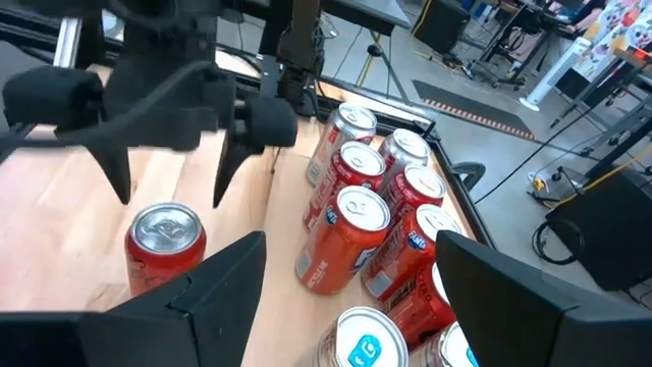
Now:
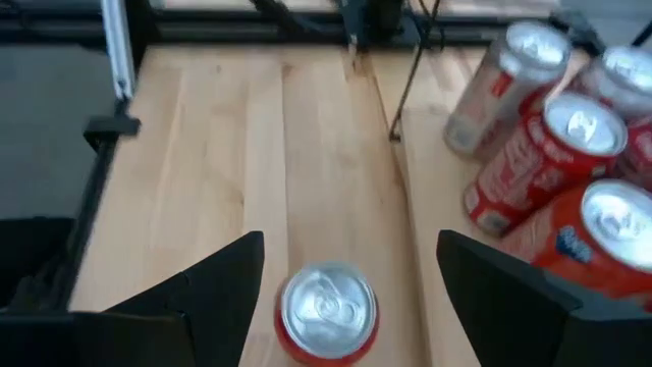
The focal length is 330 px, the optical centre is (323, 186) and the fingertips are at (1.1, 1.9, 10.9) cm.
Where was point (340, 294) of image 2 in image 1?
[176, 222]
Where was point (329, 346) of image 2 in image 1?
[160, 247]
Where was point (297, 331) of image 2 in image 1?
[140, 235]
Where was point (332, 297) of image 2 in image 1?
[172, 221]
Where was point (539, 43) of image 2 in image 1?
[359, 114]
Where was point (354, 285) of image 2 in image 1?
[189, 219]
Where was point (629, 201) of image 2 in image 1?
[369, 197]
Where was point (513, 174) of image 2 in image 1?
[324, 187]
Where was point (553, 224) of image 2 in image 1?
[326, 206]
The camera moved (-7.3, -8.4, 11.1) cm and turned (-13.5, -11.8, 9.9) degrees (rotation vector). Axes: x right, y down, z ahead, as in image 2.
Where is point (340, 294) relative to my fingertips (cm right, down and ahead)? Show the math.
In image 1: (176, 222)
Lens distortion: small
With the camera's turn undone = (176, 222) rotated by (13.5, 11.8, -9.9) degrees = (253, 162)
Shift in y = 162 - 294 = -132 px
Pixels from centre = 162 - 186 = -24 px
Depth = (focal length * move down - pixels from centre * move ahead) / shift = (330 * (-8.4) - (-24) * 11.1) / (-132) = (-2772 - (-266.4)) / (-132) = -2505.6 / (-132) = 19.0 cm
Right of the camera = (x - centre x) * depth / focal length = (340 - 323) * 19.0 / 330 = 1.0 cm
Down from the camera = (y - centre y) * depth / focal length = (294 - 186) * 19.0 / 330 = 6.2 cm
Offset = (right, down, depth) - fingertips = (1.0, 6.2, 19.0) - (1.1, 1.9, 10.9) = (-0.1, 4.3, 8.1) cm
Would closing now pinch that exact spot? no
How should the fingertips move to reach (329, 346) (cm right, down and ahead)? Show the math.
In image 1: (160, 247)
Lens distortion: small
With the camera's turn undone = (160, 247) rotated by (13.5, 11.8, -9.9) degrees = (245, 186)
Shift in y = 186 - 346 = -160 px
Pixels from centre = 186 - 186 = 0 px
Depth = (focal length * move down - pixels from centre * move ahead) / shift = (330 * (-8.4) - 0 * 11.1) / (-160) = (-2772 - 0) / (-160) = -2772 / (-160) = 17.3 cm
Right of the camera = (x - centre x) * depth / focal length = (329 - 323) * 17.3 / 330 = 0.3 cm
Down from the camera = (y - centre y) * depth / focal length = (346 - 186) * 17.3 / 330 = 8.4 cm
Offset = (right, down, depth) - fingertips = (0.3, 8.4, 17.3) - (1.1, 1.9, 10.9) = (-0.8, 6.5, 6.4) cm
Would closing now pinch that exact spot? no
